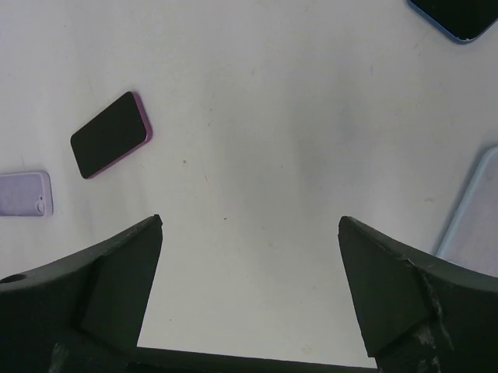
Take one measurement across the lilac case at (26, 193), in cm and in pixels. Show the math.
True size ≈ 7.6 cm
Edge pixels: (26, 172), (26, 215)
Size in the image = 215 - 172 = 43 px
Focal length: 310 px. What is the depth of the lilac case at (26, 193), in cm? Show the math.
Distance = focal length × true size / size in the image = 310 × 7.6 / 43 = 54.8 cm
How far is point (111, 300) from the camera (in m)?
0.097
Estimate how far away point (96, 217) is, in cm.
45.2
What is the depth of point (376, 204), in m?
0.287
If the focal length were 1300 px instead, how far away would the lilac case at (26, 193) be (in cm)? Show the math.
Distance = focal length × true size / size in the image = 1300 × 7.6 / 43 = 229.8 cm
